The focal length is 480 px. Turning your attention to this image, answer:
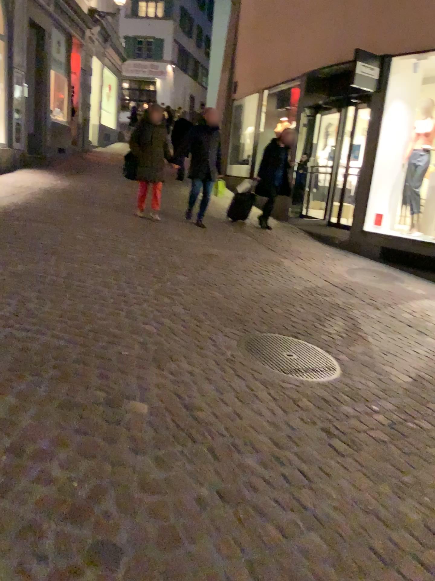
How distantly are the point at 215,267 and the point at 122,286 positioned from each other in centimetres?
135

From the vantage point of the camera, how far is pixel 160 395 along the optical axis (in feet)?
7.83

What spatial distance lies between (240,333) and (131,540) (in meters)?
2.02

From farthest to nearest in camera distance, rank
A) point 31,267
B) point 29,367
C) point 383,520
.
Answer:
1. point 31,267
2. point 29,367
3. point 383,520

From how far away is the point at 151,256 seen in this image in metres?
4.91

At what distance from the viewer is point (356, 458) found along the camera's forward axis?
2246 mm

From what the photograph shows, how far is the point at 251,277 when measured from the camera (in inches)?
195

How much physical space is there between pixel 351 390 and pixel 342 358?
0.49 meters

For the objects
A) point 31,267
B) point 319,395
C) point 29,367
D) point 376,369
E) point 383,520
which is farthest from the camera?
point 31,267

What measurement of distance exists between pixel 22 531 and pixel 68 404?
0.73 m

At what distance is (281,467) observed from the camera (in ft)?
6.72

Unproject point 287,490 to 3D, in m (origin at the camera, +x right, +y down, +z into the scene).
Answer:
(0.28, 0.82, 1.91)

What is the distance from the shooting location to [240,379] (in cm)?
276

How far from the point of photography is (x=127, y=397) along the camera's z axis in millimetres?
2297

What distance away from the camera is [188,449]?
79.2 inches

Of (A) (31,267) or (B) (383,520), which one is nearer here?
(B) (383,520)

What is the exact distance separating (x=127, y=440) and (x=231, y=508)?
1.68 ft

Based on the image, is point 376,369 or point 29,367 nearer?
point 29,367

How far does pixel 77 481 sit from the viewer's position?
5.58 feet

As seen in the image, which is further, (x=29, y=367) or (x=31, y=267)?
(x=31, y=267)

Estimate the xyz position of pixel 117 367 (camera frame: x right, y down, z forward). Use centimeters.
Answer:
(-53, 45, 256)

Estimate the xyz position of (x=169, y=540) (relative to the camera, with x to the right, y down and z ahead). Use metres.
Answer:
(-0.15, 0.83, 1.55)

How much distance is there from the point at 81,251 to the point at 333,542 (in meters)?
3.56
